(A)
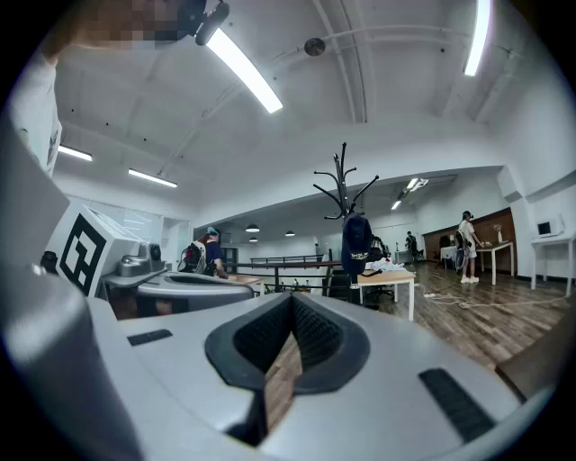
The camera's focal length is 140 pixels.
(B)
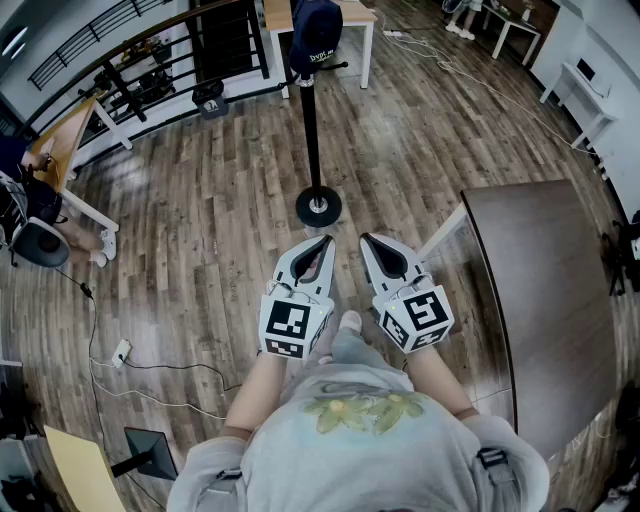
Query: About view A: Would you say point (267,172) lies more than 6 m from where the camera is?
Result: No
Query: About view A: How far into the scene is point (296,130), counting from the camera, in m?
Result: 2.41
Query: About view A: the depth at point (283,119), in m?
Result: 2.20
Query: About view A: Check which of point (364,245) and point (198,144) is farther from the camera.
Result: point (198,144)
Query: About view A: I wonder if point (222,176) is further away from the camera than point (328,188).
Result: Yes
